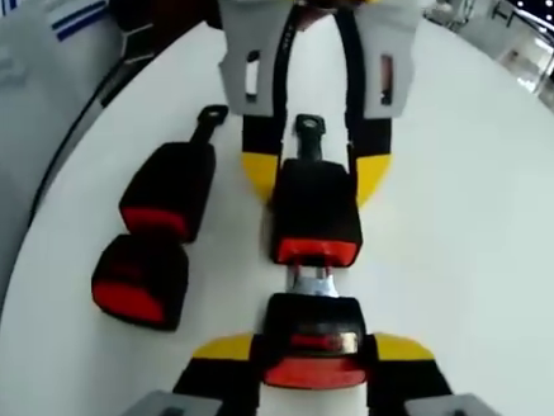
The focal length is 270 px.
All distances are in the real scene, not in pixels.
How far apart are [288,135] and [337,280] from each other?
139 millimetres

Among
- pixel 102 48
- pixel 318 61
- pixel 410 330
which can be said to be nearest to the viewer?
pixel 410 330

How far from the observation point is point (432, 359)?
70 millimetres

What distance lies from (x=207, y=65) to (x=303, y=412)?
1.294 feet

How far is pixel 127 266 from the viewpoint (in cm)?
11.7

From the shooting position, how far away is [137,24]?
130.9 cm

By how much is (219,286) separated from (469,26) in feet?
5.716

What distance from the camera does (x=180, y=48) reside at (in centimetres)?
38.3

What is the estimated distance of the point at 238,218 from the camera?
17.9cm

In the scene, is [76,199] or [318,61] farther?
[318,61]

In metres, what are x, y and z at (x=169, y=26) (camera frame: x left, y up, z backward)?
(0.517, 0.836, -0.957)

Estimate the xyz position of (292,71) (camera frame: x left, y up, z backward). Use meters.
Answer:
(-0.017, 0.183, -0.328)

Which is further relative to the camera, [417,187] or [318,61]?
[318,61]

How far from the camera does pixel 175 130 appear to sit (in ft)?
0.772

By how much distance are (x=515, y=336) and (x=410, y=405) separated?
0.566ft

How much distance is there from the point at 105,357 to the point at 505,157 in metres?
0.473

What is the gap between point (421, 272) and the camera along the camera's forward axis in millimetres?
161

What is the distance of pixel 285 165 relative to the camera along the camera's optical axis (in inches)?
7.00

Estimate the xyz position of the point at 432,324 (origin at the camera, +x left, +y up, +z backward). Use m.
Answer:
(-0.098, -0.074, -0.138)

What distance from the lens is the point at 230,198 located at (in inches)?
7.43

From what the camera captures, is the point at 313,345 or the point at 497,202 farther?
the point at 497,202

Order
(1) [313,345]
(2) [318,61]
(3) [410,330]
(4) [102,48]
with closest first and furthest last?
(1) [313,345] → (3) [410,330] → (2) [318,61] → (4) [102,48]

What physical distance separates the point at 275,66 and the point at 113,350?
17.6cm
